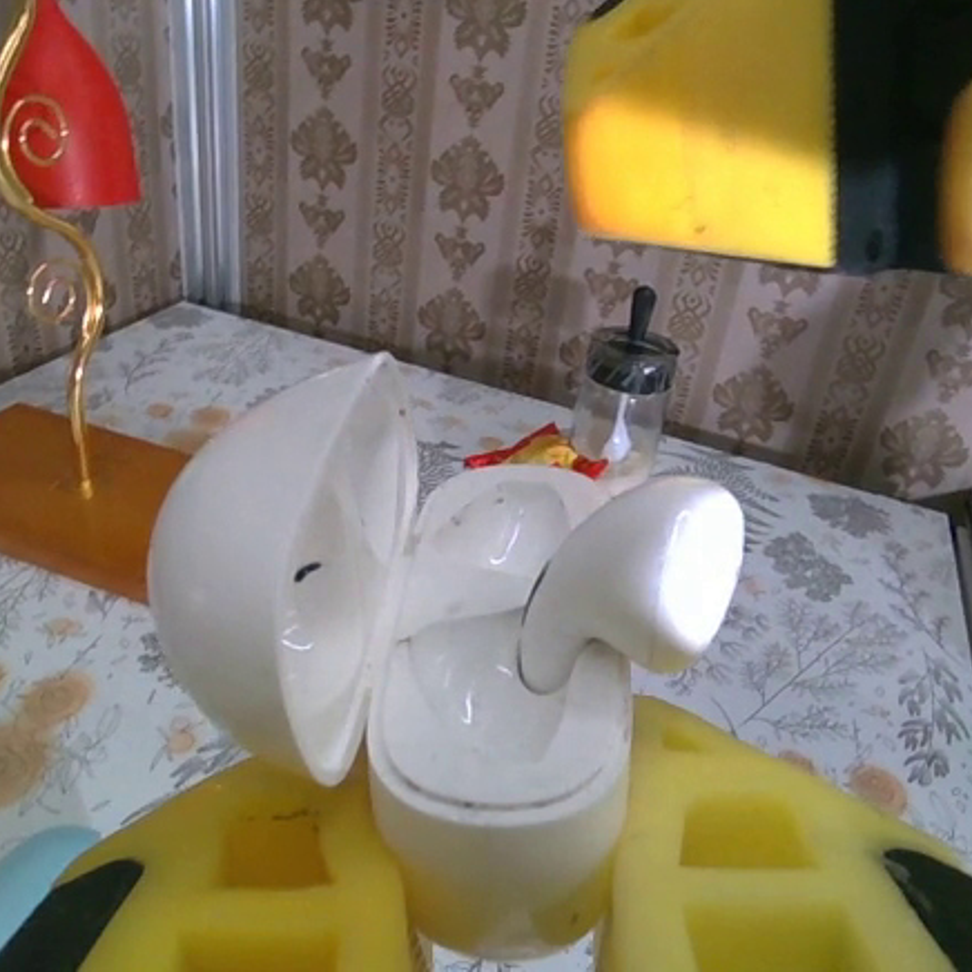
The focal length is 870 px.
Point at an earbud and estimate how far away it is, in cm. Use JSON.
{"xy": [634, 571], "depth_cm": 6.3}
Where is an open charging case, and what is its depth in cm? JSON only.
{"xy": [478, 772], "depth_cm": 6.0}
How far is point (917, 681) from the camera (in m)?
0.498
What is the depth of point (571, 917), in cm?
6.4
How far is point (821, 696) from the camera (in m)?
0.477
